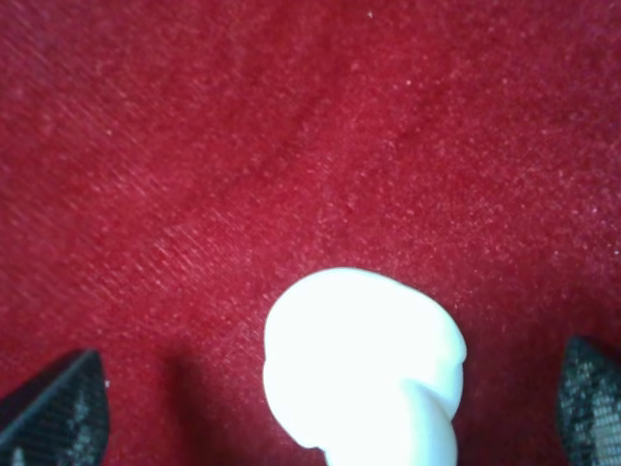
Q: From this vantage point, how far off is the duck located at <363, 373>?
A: Approximately 0.120 meters.
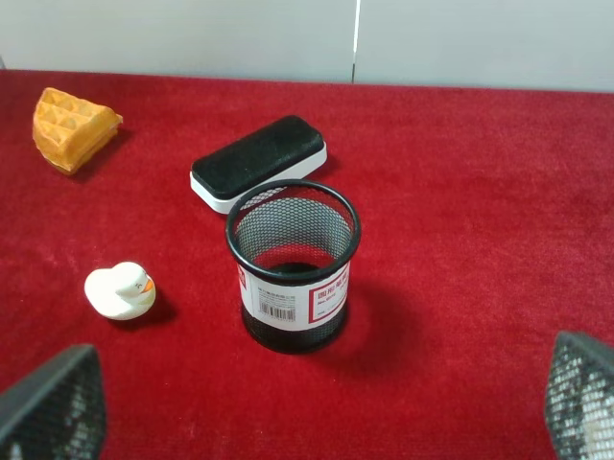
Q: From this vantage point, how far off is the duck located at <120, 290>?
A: Approximately 0.423 meters.
